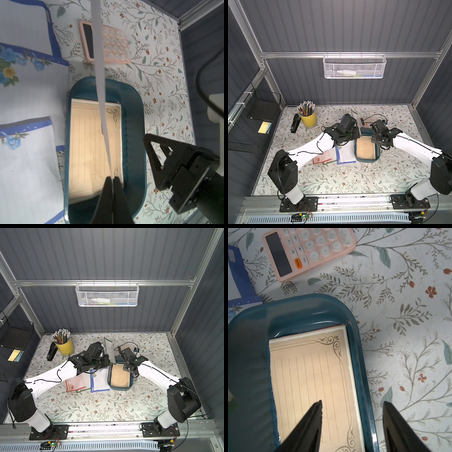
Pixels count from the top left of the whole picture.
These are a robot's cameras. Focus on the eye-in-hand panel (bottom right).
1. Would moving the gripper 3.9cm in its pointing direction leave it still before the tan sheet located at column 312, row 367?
yes
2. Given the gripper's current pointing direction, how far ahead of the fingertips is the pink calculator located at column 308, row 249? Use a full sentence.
Counting only the direction the gripper points, the pink calculator located at column 308, row 249 is ahead of the jaw tips by 17.6cm.
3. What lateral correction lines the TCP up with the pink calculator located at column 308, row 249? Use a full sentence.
The left-right offset of the pink calculator located at column 308, row 249 with respect to the end effector is 7.5cm to the left.
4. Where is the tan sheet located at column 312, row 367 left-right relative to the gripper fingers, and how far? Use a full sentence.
Taken left-right from the claw, the tan sheet located at column 312, row 367 is located 6.6cm to the left.
